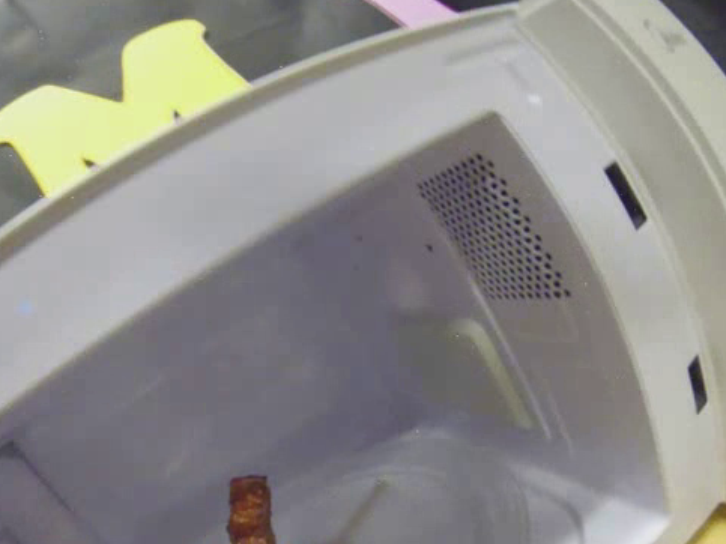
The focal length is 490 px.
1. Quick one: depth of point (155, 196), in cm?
9.0 centimetres
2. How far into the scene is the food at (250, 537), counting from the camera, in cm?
11.0 centimetres
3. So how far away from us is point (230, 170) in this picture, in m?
0.096 metres
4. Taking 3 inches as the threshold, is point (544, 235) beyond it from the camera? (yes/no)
Yes
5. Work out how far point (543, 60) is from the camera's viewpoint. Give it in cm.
13.7 centimetres
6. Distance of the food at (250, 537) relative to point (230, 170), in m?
0.108 metres
